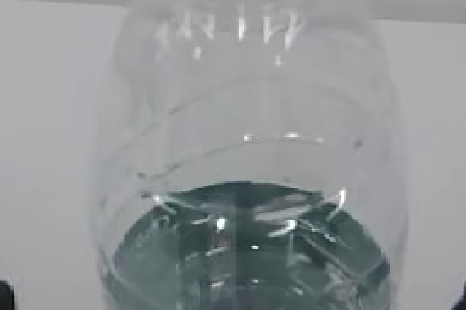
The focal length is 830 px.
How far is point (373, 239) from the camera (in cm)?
28.2
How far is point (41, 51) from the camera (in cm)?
38.0
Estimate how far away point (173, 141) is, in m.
0.33
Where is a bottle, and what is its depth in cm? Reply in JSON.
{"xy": [251, 24], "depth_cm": 39.8}
